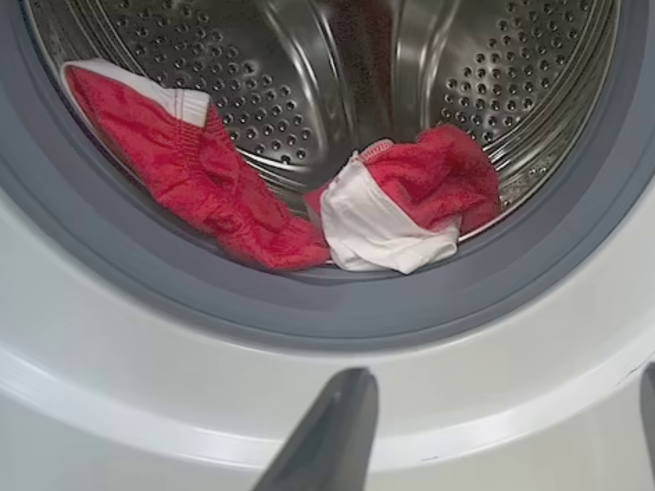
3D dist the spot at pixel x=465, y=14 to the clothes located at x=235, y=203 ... 29.3 centimetres.
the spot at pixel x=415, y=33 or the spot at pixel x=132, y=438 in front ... The spot at pixel x=132, y=438.
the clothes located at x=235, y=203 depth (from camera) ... 43.0 centimetres.
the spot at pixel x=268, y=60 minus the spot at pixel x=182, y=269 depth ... 25.4 centimetres.
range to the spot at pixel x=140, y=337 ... 39.5 centimetres.
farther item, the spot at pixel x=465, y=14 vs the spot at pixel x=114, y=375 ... The spot at pixel x=465, y=14.
